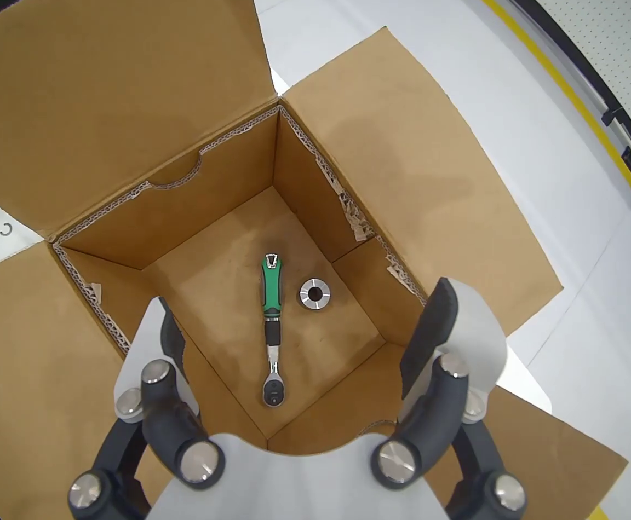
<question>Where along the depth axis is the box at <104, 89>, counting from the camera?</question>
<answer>~16.6 centimeters</answer>
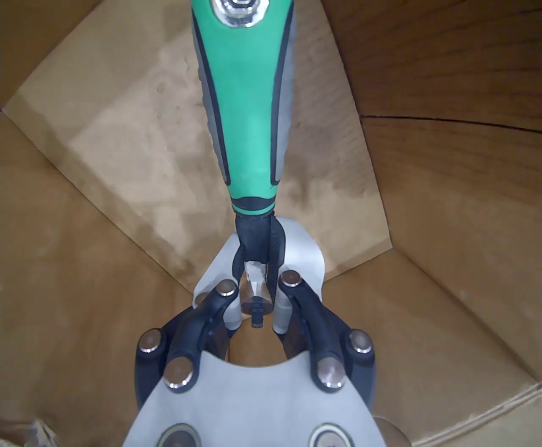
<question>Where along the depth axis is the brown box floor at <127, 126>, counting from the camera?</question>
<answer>~14.0 centimeters</answer>
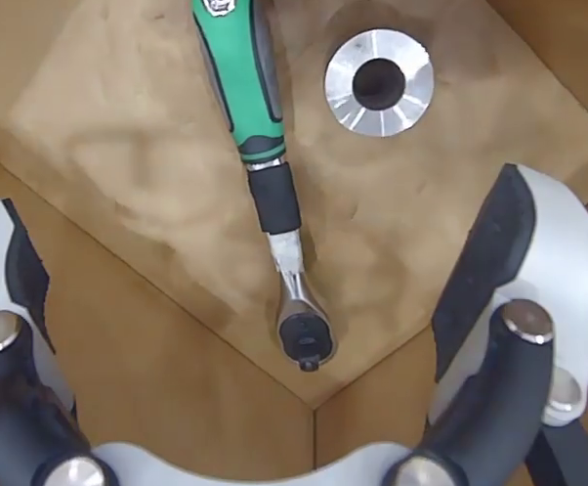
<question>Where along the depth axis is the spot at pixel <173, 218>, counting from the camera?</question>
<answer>~25.0 centimeters</answer>
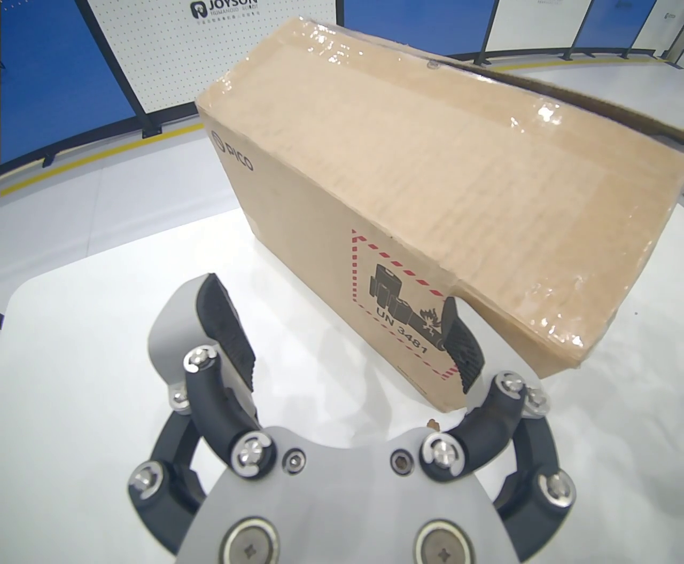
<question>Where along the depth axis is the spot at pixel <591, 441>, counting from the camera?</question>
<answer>~21.0 centimeters</answer>
